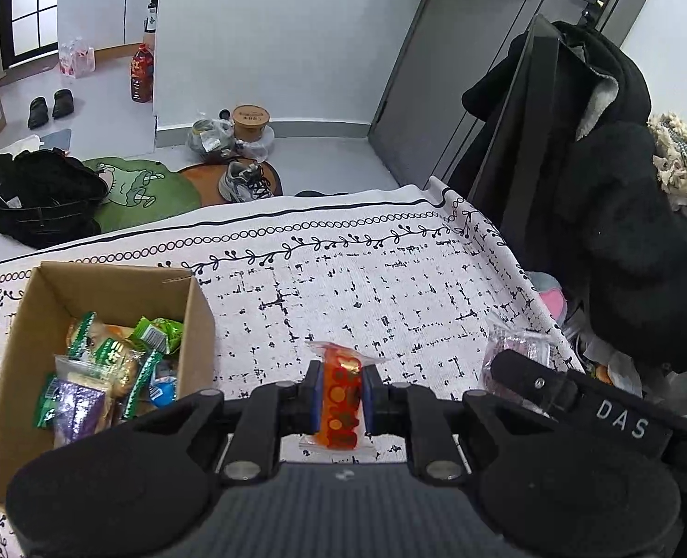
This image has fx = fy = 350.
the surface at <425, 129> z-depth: 45.9 inches.
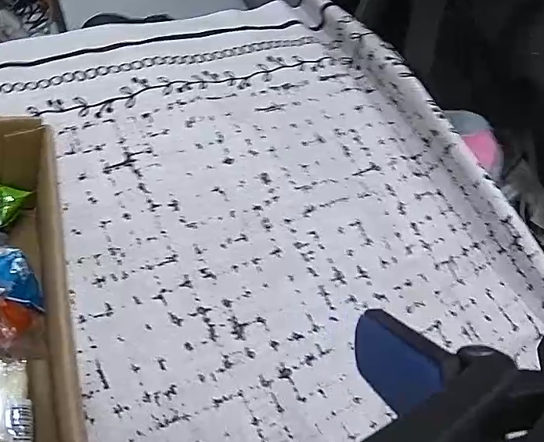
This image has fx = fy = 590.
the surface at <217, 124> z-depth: 19.1 inches.
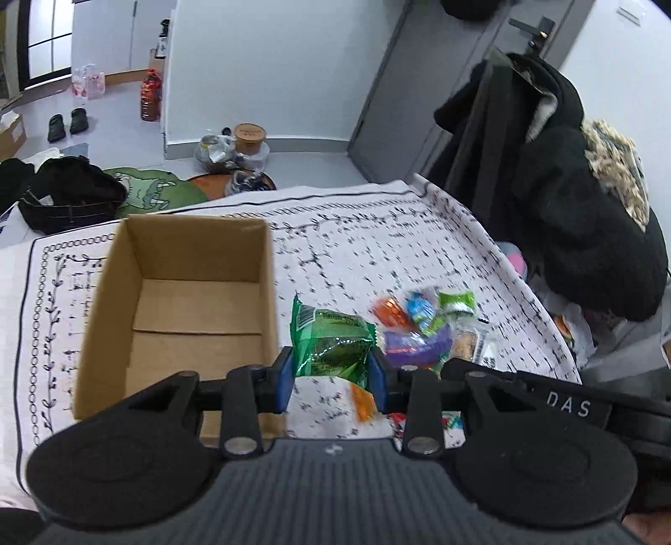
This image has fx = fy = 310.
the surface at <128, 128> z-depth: 47.9 inches.
